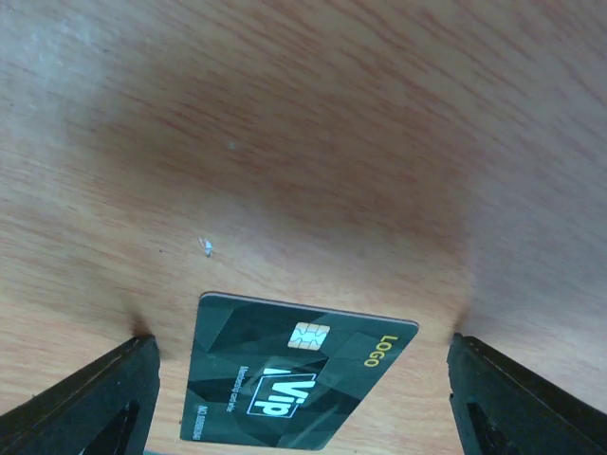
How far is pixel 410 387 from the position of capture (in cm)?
11.3

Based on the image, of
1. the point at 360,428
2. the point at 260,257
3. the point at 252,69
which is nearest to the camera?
the point at 252,69

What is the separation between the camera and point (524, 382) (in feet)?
0.220

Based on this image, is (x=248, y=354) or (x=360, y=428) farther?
(x=360, y=428)

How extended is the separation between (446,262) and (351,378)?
4.8 centimetres

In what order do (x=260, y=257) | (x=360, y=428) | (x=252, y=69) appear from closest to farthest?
(x=252, y=69) → (x=260, y=257) → (x=360, y=428)

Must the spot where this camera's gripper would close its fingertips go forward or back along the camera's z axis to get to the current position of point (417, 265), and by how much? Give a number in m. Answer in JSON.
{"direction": "back", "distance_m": 0.017}

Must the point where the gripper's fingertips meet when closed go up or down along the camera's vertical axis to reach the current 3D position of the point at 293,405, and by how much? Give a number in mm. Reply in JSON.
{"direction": "down", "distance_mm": 21}

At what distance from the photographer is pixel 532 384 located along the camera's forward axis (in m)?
0.066

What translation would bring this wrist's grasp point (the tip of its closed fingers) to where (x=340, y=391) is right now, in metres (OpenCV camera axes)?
(0.011, 0.016, 0.015)

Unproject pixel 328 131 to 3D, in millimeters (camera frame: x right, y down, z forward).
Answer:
(4, -14, 58)

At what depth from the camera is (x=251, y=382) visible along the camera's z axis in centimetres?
10.3

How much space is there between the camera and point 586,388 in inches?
4.62

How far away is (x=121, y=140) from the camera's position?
57mm

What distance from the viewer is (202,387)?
104 millimetres

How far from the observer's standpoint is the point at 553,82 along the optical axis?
5.4 centimetres

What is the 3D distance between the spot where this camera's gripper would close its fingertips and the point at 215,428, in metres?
0.051

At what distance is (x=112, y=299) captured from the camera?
81 millimetres

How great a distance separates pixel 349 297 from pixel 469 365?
31 millimetres

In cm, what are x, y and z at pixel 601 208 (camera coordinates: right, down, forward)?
(5.7, -0.3, 6.9)

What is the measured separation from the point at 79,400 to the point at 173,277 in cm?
2.6

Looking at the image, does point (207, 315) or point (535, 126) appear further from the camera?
point (207, 315)

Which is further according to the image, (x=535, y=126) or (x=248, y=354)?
(x=248, y=354)

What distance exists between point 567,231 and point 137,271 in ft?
0.284

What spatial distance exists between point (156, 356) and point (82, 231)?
1.62 inches

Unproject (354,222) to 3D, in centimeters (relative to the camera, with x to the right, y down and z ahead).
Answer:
(1.0, 0.0, 7.0)

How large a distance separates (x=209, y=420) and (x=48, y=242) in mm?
78
